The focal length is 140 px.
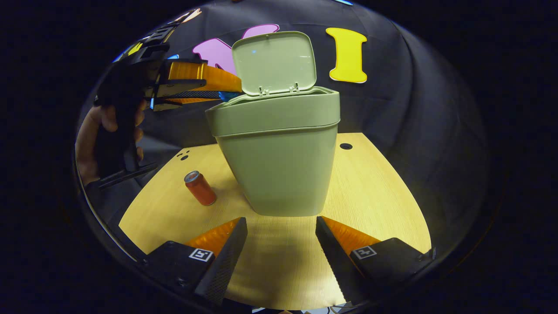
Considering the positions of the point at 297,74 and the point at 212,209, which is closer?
the point at 297,74

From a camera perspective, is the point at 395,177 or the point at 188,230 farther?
the point at 395,177

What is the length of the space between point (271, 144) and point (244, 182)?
10.9 centimetres

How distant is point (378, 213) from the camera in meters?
0.268

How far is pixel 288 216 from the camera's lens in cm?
32.1

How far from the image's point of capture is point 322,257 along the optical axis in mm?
213

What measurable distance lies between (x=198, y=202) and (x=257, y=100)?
39.8cm

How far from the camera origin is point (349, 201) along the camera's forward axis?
12.80 inches

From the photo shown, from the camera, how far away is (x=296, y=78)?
0.278 metres

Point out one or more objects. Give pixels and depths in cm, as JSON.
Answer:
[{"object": "table", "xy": [375, 192], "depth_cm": 32.7}, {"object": "green garbage bin", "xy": [283, 161], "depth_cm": 20.3}, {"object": "red pop can", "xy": [200, 188], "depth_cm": 33.6}]

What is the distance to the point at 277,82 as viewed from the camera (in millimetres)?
288

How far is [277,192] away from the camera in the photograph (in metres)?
0.257

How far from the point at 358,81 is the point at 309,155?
47.6 cm

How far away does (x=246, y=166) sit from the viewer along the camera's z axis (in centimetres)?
22.1

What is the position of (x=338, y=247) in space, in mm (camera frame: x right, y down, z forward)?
(46, 74, 81)

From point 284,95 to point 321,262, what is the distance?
0.423 metres

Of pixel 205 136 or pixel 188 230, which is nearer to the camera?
pixel 188 230

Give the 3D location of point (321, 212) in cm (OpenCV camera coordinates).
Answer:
(10.5, 14.2, 31.7)
